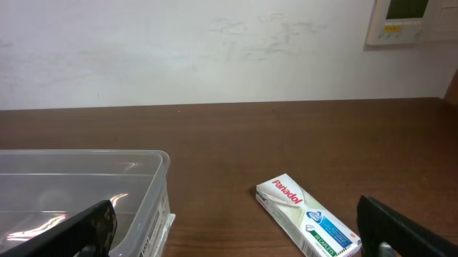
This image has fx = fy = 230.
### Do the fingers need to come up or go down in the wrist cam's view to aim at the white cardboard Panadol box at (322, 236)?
down

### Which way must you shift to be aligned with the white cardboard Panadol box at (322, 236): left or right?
right

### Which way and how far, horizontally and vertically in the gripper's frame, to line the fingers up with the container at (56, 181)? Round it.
left by 9 in / down by 4 in

